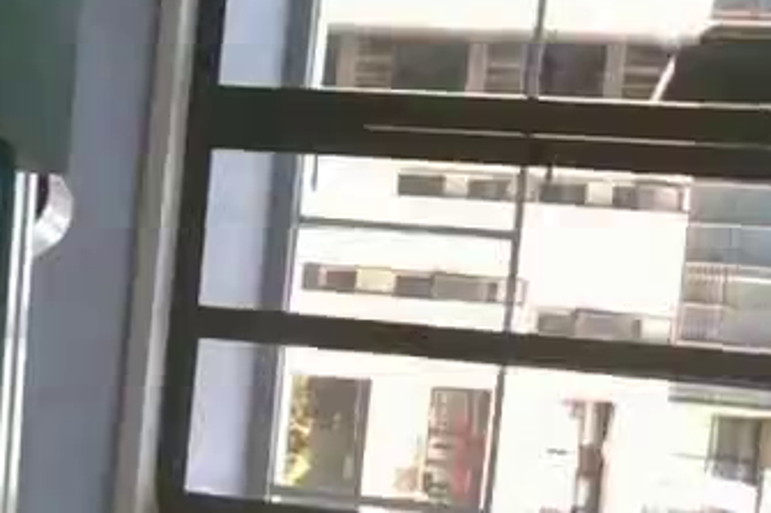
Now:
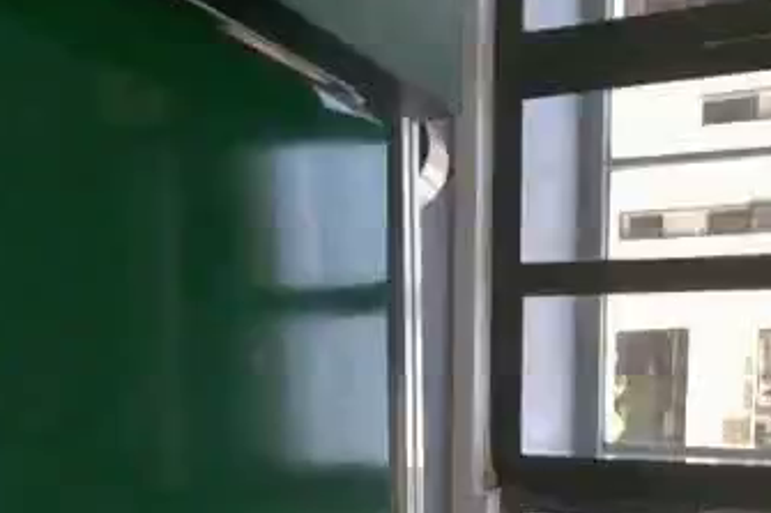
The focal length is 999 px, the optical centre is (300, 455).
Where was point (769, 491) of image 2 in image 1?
out of view
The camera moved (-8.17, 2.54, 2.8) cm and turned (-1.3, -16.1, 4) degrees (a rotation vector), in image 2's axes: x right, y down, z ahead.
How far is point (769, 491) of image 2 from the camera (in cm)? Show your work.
Match in image 1: out of view, so can't triangulate
Depth ~ 225.4 cm
